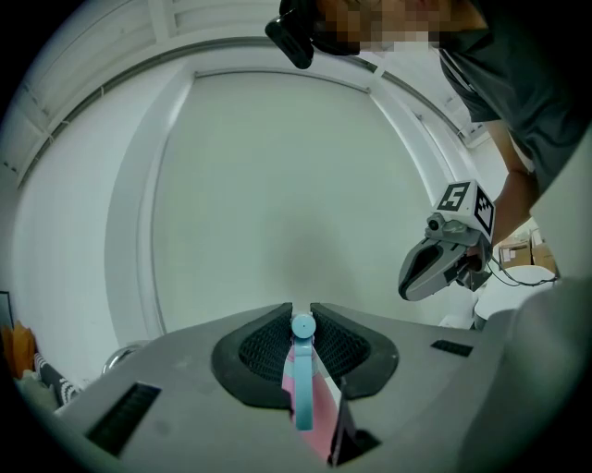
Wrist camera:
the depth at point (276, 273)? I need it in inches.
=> The camera is 16.9 in from point (276, 273).
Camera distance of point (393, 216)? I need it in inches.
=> About 22.5 in.
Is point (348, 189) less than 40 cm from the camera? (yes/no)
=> No.
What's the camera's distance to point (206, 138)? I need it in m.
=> Roughly 0.474 m from the viewpoint.
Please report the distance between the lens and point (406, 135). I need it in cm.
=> The depth is 71.5 cm.
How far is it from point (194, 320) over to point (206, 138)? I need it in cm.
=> Close to 71.6 cm.
